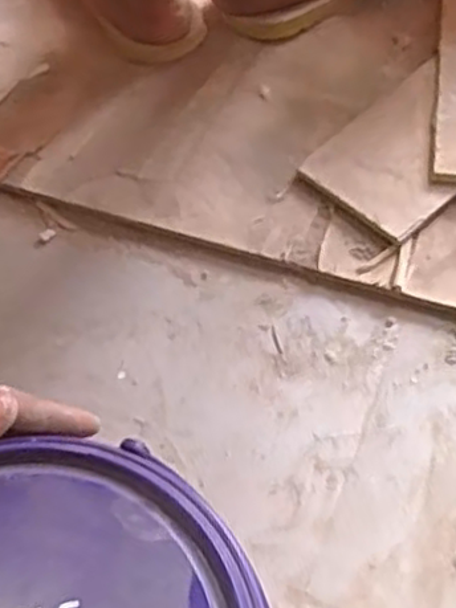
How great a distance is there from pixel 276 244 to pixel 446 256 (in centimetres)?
12.1

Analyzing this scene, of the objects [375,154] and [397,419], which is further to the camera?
[375,154]

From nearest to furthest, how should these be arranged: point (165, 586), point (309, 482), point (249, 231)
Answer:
point (165, 586) → point (309, 482) → point (249, 231)

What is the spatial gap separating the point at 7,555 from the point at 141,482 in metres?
0.056

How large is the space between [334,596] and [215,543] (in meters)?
0.197

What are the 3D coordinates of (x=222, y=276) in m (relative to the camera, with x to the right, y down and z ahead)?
(-0.004, -0.020, 0.617)

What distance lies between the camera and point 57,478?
0.335 meters

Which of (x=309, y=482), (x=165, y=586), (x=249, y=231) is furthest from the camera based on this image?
(x=249, y=231)

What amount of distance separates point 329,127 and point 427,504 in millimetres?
313

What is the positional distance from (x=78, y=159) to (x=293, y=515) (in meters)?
0.331

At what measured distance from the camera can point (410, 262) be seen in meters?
0.597

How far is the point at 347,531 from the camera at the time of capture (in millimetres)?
506

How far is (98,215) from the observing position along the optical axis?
654 mm

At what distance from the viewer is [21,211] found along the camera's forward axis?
65.9 centimetres

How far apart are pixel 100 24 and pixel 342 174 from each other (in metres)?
0.252

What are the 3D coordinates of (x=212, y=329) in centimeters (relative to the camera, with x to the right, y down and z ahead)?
(-1.0, 1.8, 59.3)

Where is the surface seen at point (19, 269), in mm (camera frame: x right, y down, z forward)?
(-153, -25, 630)

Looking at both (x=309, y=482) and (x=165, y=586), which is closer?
(x=165, y=586)

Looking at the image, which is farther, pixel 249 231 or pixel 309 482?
pixel 249 231

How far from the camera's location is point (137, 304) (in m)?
0.607

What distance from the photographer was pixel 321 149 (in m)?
0.659

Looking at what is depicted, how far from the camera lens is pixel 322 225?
0.624m

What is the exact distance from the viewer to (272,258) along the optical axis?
24.18 inches
